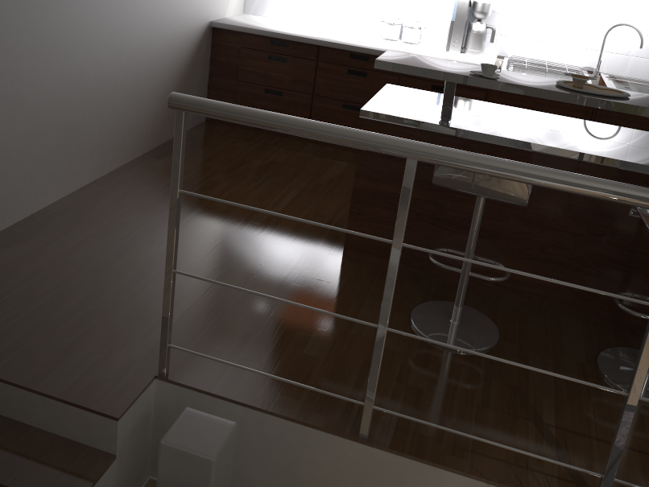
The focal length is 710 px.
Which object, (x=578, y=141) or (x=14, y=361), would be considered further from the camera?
(x=578, y=141)

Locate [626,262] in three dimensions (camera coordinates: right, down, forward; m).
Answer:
(1.38, 0.08, 3.30)

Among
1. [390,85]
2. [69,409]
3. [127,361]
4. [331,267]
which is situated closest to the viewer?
[69,409]

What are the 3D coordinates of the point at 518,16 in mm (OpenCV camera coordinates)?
(1461, -1693, 5132)

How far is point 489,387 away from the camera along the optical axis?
112 inches

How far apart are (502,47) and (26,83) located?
11.5 ft

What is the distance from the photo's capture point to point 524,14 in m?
5.11

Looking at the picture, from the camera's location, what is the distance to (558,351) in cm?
315

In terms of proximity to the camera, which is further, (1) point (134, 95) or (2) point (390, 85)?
(1) point (134, 95)

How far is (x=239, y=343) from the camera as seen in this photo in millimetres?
2880

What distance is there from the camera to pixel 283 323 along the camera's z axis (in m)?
3.05

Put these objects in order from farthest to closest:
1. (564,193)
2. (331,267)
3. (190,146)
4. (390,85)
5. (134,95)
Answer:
(190,146) > (134,95) > (390,85) > (331,267) > (564,193)

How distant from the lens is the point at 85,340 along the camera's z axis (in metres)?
2.76

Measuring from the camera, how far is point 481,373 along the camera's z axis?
2923mm

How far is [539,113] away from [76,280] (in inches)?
96.9

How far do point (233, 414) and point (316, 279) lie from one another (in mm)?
974

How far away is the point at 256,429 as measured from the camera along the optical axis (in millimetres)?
2595

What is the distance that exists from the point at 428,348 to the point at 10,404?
1608mm

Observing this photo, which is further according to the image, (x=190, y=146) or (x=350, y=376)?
(x=190, y=146)

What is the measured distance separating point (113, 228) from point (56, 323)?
2.91 feet

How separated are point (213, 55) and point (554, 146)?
299cm

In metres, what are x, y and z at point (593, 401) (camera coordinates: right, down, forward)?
(1.03, 0.60, 2.86)

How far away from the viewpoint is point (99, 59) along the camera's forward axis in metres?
3.83
